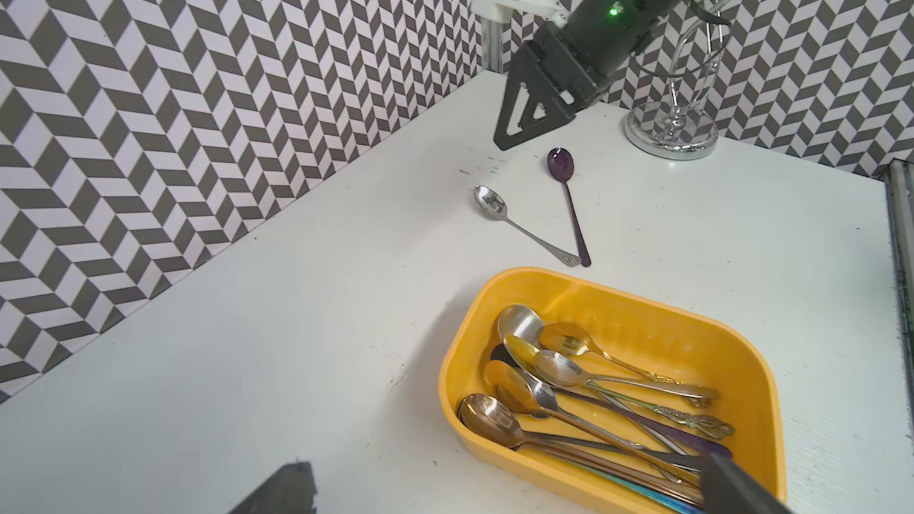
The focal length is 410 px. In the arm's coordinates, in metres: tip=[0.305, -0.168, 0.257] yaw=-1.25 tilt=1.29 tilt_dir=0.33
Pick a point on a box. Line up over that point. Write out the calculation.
Box: at (612, 471)
Going straight down, the gripper lands: below the picture
Offset right in the picture ≈ 0.098 m
Offset up in the picture ≈ 0.079 m
Picture right, in the arm's axes = (cos(yaw), sin(yaw)) = (cos(-1.25), sin(-1.25)) = (0.315, -0.949)
Picture up, in the arm's axes = (-sin(yaw), cos(yaw)) = (0.949, 0.315)
Move = offset right × picture right + offset up × picture up = 0.098 × (0.315, -0.949) + 0.079 × (0.949, 0.315) = (0.106, -0.068) m
Target = tip + move = (0.305, -0.168) + (0.106, -0.068) = (0.411, -0.236) m
Length of the move = √(0.106² + (-0.068)²) = 0.126 m
Lined up before moving (within 0.02 m)? 0.126 ≥ 0.02, so no
